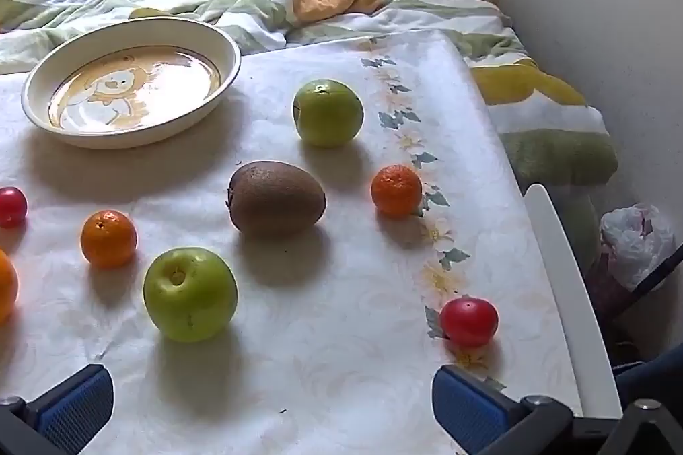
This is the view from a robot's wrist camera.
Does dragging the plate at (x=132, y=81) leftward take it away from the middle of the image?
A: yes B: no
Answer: A
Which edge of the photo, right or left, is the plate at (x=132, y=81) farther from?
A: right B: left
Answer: A
